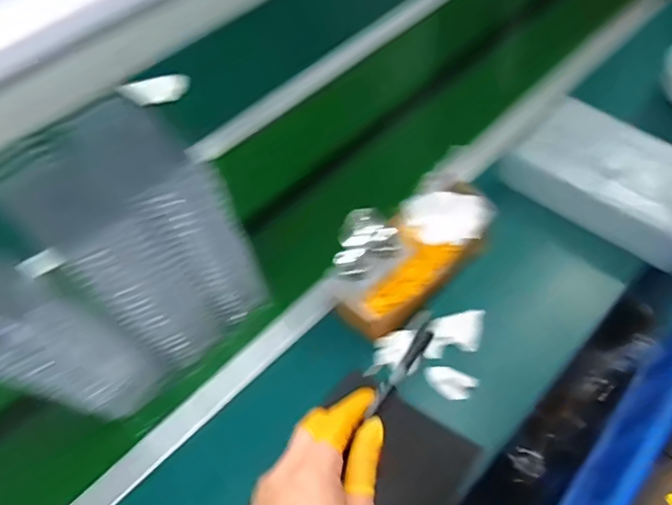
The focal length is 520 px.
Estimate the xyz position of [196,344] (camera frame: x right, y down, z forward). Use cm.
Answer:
(-17.6, 12.2, 69.7)

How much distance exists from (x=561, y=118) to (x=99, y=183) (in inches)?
24.03

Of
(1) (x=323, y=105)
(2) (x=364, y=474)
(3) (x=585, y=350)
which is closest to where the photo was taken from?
(2) (x=364, y=474)

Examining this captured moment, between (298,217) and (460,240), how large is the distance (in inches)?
11.43

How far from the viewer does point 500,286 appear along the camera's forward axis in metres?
0.742

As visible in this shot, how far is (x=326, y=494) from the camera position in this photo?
0.276 m

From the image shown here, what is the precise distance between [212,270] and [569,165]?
50.4 cm

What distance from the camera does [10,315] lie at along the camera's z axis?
575mm

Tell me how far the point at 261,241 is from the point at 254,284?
0.204m

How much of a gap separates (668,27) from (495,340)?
0.771 metres

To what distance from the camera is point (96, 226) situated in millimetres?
577

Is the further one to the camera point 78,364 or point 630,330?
point 630,330

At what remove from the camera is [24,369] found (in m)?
0.568

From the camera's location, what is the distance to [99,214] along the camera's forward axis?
0.580 m

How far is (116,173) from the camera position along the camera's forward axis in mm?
597

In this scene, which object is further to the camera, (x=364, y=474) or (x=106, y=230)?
(x=106, y=230)

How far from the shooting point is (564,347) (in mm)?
732

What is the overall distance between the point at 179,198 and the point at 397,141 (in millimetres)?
329

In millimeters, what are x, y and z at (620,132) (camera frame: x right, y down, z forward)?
(410, -174, 713)

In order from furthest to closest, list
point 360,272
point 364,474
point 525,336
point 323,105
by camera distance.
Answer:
point 323,105 → point 525,336 → point 360,272 → point 364,474

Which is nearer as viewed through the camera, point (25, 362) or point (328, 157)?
point (25, 362)

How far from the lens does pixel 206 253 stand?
0.643 metres

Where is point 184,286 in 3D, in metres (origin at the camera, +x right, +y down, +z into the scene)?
(-0.173, 0.042, 0.643)
